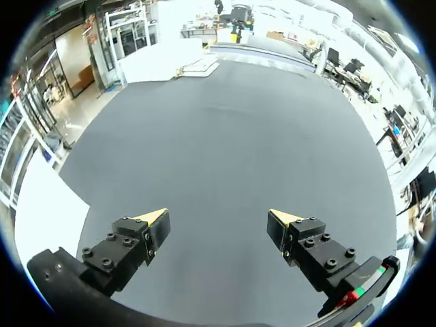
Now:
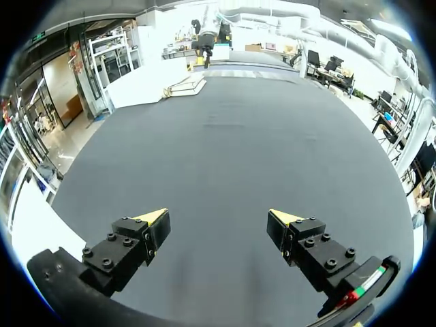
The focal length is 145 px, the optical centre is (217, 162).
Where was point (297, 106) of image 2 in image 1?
[303, 102]
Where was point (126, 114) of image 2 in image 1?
[137, 89]
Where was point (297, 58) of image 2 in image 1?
[317, 53]
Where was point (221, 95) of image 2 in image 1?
[231, 80]
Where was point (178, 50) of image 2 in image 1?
[197, 28]
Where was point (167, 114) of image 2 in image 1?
[177, 94]
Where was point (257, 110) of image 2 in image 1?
[262, 99]
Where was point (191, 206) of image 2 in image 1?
[185, 180]
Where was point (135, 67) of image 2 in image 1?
[151, 41]
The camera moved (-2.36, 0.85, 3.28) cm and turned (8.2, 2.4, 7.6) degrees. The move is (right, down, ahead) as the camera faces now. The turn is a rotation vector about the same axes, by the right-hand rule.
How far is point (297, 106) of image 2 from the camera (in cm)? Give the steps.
Match in image 1: (303, 102)
Lens distortion: too large to triangulate
Estimated depth ≈ 49.4 cm
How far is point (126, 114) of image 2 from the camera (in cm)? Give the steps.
Match in image 1: (137, 89)
Lens distortion: too large to triangulate
Estimated depth ≈ 53.7 cm
